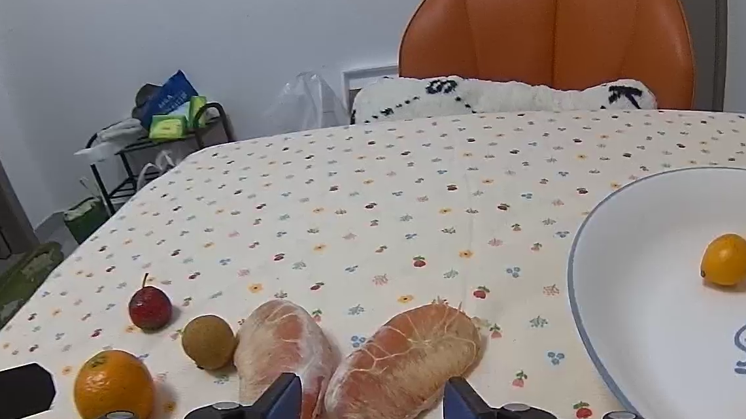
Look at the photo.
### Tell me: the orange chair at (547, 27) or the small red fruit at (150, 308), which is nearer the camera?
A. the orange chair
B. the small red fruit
B

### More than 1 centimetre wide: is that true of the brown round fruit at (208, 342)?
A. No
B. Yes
B

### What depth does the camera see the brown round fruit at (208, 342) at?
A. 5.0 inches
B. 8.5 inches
B

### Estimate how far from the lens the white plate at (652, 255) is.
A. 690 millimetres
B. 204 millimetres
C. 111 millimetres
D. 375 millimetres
B

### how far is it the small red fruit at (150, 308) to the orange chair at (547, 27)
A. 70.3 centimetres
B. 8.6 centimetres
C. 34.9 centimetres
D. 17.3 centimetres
A

